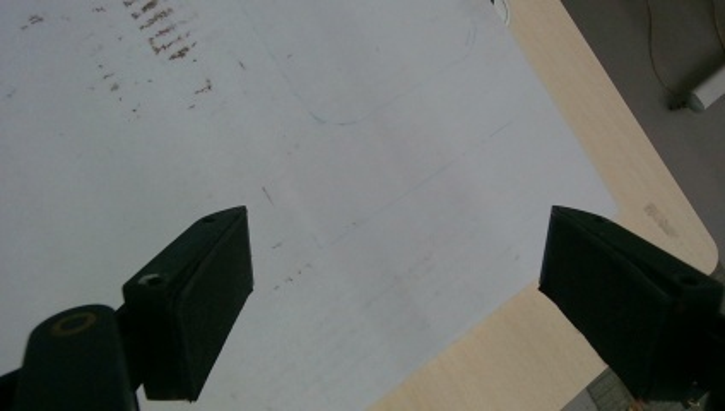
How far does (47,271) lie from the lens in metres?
0.26

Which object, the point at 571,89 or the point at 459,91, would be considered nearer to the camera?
the point at 459,91

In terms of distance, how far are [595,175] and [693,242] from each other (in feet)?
0.40

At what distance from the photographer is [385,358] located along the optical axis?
28.8 centimetres

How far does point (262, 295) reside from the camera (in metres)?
0.28

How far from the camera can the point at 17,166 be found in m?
0.26

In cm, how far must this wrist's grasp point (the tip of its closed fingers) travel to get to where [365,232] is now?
18.5

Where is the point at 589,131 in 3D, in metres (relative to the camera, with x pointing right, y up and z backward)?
(0.212, 0.069, -0.345)

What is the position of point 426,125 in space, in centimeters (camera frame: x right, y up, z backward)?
(5.5, 6.7, -31.5)

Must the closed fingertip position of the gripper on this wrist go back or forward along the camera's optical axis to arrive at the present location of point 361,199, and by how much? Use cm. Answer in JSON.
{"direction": "forward", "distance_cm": 18.7}

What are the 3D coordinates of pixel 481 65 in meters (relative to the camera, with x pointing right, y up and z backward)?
(0.106, 0.124, -0.330)

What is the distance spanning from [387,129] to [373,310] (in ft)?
0.48

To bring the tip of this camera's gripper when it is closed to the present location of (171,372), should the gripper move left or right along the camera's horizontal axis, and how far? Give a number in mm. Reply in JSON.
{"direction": "left", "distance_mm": 44}

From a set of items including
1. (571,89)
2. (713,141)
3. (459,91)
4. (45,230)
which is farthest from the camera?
(713,141)

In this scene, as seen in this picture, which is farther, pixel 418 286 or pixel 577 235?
pixel 418 286

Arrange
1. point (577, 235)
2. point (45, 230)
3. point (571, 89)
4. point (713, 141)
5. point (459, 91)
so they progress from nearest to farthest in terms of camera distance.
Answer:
1. point (577, 235)
2. point (45, 230)
3. point (459, 91)
4. point (571, 89)
5. point (713, 141)

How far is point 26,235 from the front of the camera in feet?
0.85

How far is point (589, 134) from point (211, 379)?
1.252ft

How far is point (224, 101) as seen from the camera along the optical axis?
290 mm

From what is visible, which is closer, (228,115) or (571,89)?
(228,115)

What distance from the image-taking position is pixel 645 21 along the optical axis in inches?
39.57

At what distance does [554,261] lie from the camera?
0.309ft

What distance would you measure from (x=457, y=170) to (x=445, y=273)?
87mm

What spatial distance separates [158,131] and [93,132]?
0.147 feet

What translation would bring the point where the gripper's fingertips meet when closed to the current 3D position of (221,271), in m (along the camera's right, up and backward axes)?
(-0.039, -0.008, 0.032)

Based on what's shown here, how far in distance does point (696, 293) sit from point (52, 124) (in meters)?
0.36

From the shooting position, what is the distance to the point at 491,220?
0.32 m
